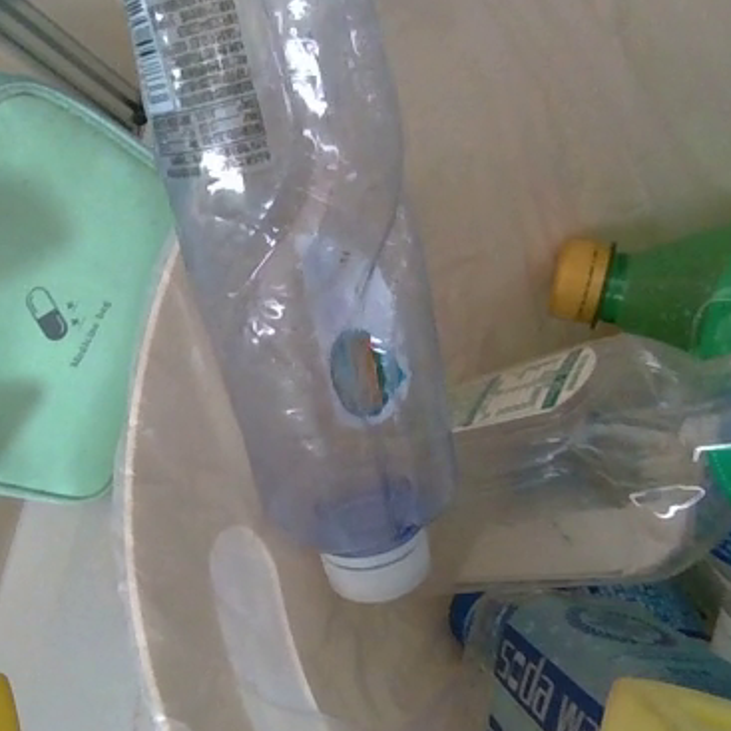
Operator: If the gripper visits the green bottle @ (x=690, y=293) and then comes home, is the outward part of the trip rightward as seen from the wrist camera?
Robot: yes
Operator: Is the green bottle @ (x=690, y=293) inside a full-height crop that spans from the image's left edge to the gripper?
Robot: no
